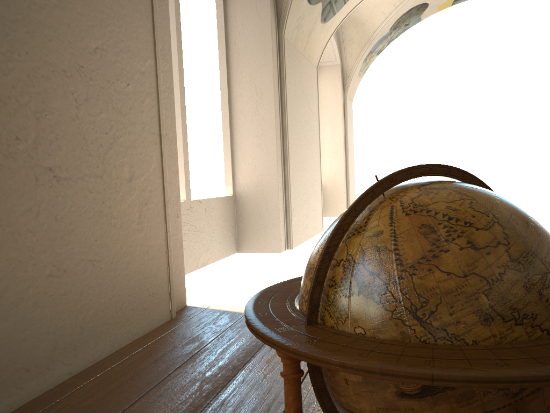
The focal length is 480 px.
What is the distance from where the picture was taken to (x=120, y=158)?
422 cm

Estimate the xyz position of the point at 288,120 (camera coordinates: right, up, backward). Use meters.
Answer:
(0.27, 1.90, -9.52)

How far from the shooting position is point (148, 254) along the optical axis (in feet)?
15.2

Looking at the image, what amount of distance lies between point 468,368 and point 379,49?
58.0 ft

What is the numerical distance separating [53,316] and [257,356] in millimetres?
1559

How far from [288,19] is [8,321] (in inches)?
312

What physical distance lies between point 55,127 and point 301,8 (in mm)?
7424

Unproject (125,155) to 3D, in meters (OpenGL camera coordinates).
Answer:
(-1.35, 0.54, -4.30)

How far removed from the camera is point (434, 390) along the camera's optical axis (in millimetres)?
1220

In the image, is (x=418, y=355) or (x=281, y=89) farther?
(x=281, y=89)

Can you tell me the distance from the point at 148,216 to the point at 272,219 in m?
4.68

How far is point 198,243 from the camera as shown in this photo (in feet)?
25.7

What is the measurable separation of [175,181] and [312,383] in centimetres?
419

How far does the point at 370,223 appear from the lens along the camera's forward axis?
142 cm

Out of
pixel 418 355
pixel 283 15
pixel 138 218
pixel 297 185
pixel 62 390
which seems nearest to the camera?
pixel 418 355

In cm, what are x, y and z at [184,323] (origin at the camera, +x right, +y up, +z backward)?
(-92, -109, -483)

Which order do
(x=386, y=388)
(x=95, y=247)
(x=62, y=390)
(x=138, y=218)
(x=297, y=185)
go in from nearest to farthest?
(x=386, y=388)
(x=62, y=390)
(x=95, y=247)
(x=138, y=218)
(x=297, y=185)

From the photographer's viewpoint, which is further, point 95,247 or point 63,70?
point 95,247

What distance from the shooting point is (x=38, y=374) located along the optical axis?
129 inches

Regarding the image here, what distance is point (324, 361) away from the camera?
1.16 m

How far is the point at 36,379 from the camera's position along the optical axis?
327 centimetres

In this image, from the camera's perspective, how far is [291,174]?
9638mm

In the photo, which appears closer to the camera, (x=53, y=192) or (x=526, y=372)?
(x=526, y=372)
